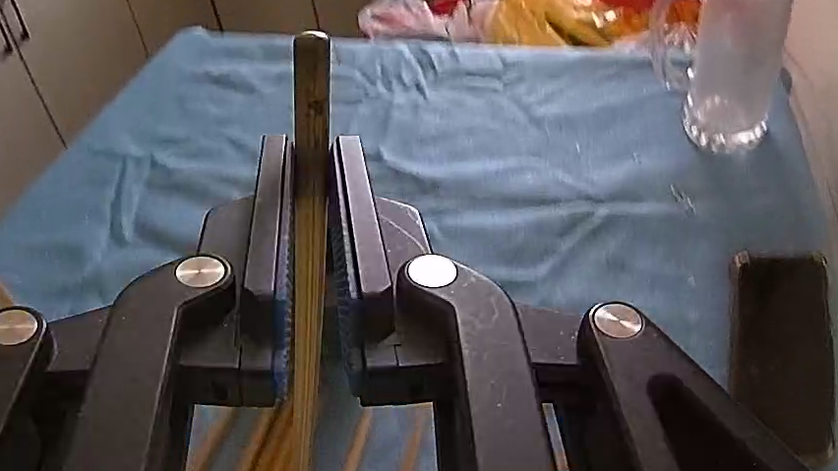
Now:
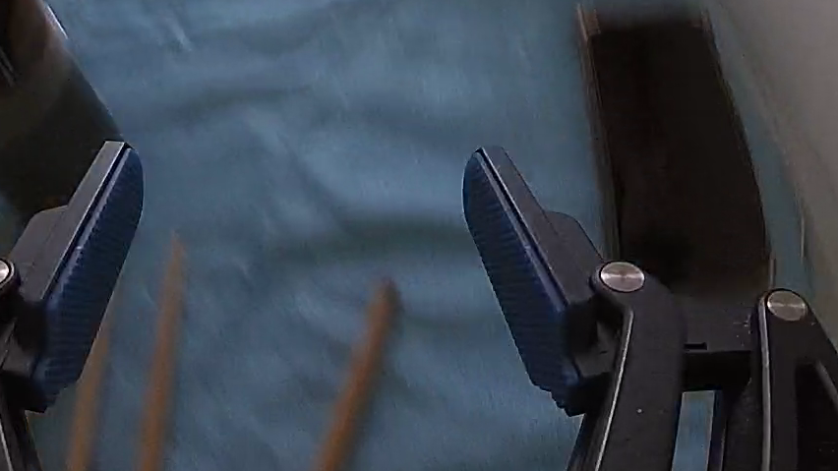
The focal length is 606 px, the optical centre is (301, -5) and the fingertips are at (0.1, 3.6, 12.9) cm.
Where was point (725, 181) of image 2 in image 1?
[812, 378]
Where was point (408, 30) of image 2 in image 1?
[610, 248]
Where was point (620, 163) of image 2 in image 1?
[744, 361]
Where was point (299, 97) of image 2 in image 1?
[524, 289]
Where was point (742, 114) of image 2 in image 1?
[834, 333]
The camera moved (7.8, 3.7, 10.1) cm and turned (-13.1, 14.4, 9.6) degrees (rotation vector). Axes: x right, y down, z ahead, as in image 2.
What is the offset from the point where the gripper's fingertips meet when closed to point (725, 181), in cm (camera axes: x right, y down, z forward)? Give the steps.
Match in image 1: (812, 378)
Lens distortion: too large to triangulate
Estimated depth ≈ 21.1 cm
Right of the camera ≈ 18.9 cm
Down from the camera ≈ 8.3 cm
From the fingertips = (right, down, depth) - fingertips = (18.9, 8.3, 21.1) - (0.1, 3.6, 12.9) = (18.8, 4.7, 8.2) cm
Between the fingers? no
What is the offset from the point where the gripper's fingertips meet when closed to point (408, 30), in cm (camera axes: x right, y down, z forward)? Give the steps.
Match in image 1: (610, 248)
Lens distortion: too large to triangulate
Estimated depth ≈ 32.8 cm
Right of the camera ≈ 5.9 cm
Down from the camera ≈ 2.0 cm
From the fingertips = (right, down, depth) - fingertips = (5.9, 2.0, 32.8) - (0.1, 3.6, 12.9) = (5.8, -1.6, 19.9) cm
Between the fingers? no
